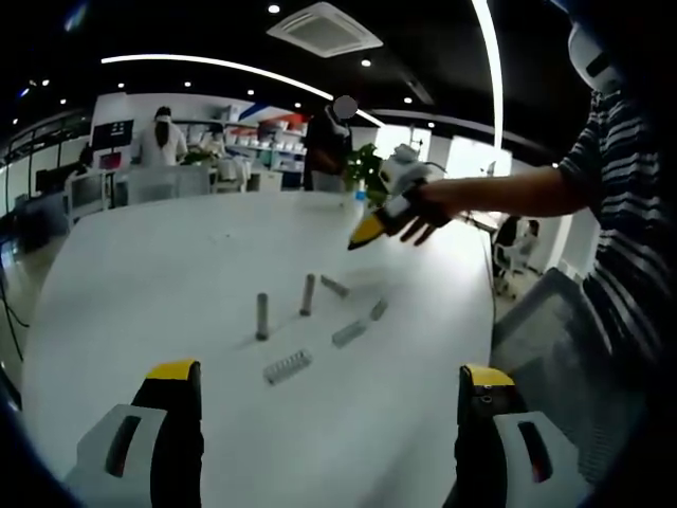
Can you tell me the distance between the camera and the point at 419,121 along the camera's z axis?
13.918 ft

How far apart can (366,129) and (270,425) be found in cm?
625.0

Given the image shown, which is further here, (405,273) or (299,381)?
(405,273)

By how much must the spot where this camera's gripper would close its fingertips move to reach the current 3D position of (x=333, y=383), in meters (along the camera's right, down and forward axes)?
(-0.005, 0.066, 0.089)

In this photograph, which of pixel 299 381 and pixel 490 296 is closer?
pixel 299 381

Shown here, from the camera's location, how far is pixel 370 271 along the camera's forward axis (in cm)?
46.6

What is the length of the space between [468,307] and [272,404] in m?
0.397

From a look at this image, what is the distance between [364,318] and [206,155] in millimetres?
3338

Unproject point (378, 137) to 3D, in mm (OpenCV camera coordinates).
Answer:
(1089, -3149, 4983)

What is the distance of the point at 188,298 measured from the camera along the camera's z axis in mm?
271

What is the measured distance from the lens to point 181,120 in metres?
2.985

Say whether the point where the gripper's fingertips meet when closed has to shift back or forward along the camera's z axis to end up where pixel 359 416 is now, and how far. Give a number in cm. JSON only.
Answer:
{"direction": "forward", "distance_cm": 5.6}

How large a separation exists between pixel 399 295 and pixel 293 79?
451.3cm

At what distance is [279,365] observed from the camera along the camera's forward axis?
8.18 inches

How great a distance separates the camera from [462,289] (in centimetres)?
46.2

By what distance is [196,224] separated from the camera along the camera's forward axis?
543 mm

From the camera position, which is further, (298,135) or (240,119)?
(298,135)

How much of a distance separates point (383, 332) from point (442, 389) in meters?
0.115

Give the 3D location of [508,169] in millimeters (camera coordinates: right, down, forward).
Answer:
(3684, -1950, 3411)

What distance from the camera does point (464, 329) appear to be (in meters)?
0.320

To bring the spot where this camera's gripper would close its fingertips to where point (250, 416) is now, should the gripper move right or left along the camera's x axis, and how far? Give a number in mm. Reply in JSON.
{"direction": "left", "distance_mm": 77}

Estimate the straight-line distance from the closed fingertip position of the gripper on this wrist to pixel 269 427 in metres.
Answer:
0.105

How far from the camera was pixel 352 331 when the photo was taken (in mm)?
284

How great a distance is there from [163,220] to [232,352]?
578 millimetres

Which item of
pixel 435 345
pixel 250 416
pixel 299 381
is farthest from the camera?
pixel 435 345

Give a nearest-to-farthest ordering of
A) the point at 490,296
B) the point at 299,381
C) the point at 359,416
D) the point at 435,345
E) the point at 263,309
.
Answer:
the point at 359,416, the point at 299,381, the point at 263,309, the point at 435,345, the point at 490,296

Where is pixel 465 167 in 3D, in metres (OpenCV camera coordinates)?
(2.787, -1.998, 3.886)
